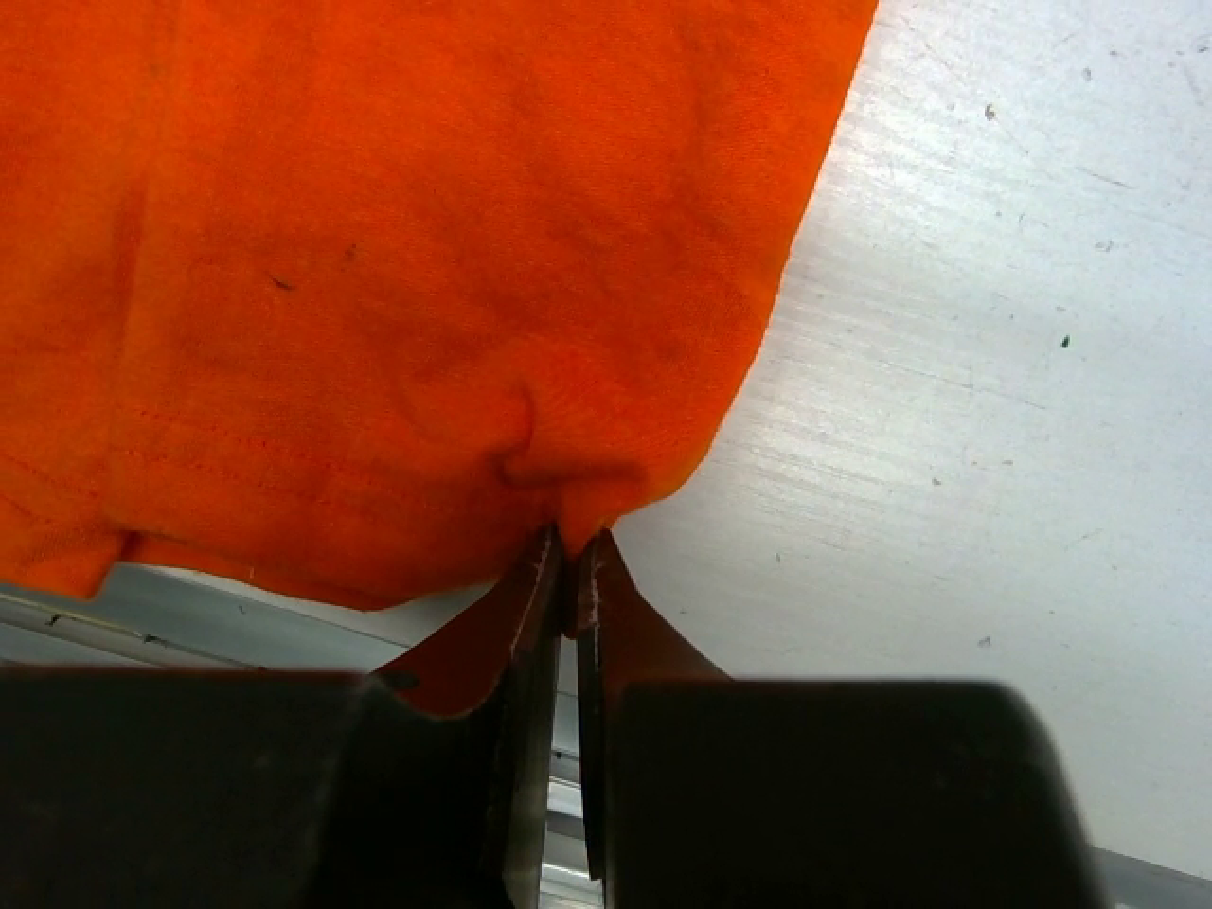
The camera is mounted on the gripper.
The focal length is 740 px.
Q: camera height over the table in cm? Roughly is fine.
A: approx. 14 cm
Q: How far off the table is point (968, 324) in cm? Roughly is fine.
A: approx. 0 cm
